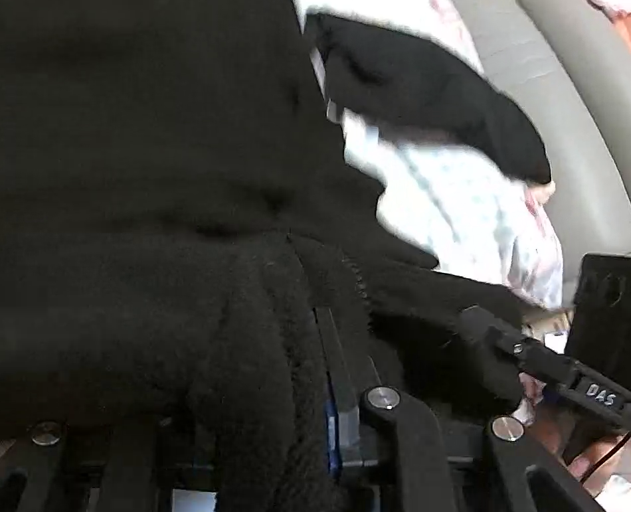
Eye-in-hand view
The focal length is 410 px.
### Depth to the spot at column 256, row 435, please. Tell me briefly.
It's roughly 7.4 centimetres from the lens.

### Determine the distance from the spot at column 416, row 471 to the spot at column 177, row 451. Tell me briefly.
About 4.8 centimetres apart.

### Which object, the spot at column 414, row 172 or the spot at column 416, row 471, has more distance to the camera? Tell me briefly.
My answer is the spot at column 414, row 172.

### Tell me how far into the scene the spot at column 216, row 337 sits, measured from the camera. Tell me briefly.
It's 8.9 centimetres away.

